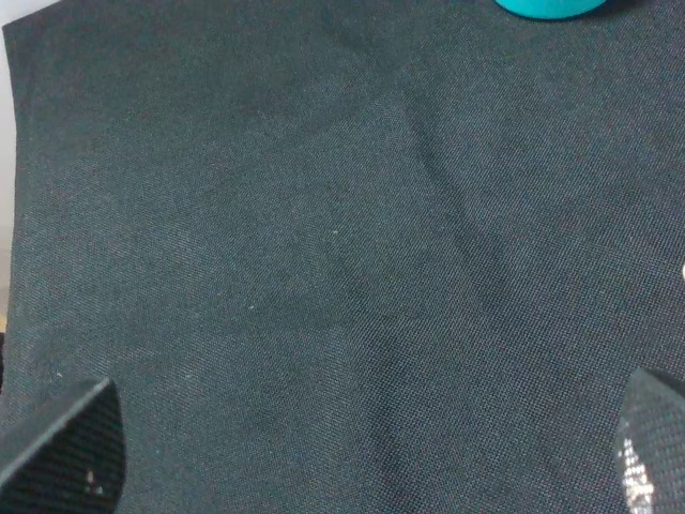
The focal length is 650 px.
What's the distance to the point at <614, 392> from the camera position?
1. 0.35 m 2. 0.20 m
1. 0.35 m
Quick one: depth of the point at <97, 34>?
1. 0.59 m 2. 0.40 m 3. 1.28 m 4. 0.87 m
1. 0.59 m
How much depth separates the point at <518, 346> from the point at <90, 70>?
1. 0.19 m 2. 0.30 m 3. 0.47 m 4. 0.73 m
1. 0.19 m
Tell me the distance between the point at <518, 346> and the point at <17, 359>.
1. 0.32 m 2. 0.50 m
1. 0.32 m
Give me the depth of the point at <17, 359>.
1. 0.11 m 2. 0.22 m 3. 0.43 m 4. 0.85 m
3. 0.43 m
